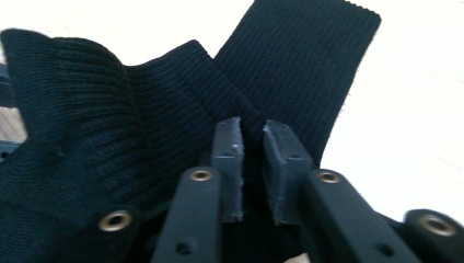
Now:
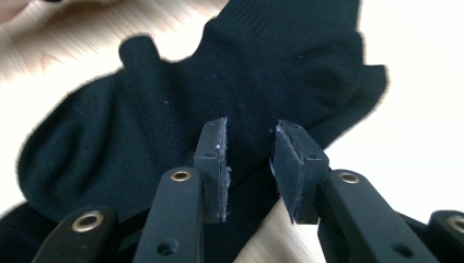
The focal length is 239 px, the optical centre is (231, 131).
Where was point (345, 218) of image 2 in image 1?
on the gripper
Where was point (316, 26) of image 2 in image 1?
[249, 104]
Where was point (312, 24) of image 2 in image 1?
[243, 101]
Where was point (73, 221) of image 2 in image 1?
on the gripper
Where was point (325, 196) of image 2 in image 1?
on the gripper
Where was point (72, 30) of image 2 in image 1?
out of view
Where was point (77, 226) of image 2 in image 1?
on the gripper
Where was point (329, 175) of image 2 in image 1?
on the gripper
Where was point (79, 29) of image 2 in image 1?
out of view
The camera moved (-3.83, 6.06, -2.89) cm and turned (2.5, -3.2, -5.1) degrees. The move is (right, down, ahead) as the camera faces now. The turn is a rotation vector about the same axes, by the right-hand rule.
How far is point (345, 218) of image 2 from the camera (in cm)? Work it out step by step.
Match in image 1: it moves with the camera, so can't triangulate
Depth by eye ≈ 5.7 cm
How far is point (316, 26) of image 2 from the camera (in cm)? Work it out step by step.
Match in image 1: (249, 104)
Lens distortion: small
Without the rotation = (249, 104) rotated by (-2.5, 3.2, 5.1) degrees = (264, 117)
Disparity in y = 117 - 26 = 91 px
Pixels from centre = 117 - 131 = -14 px
Depth = (focal length · move down - pixels from centre · move ahead) / disparity = (239 · 6.06 - (-14) · (-2.89)) / 91 = (1448.34 - 40.46) / 91 = 1407.88 / 91 = 15.5 cm
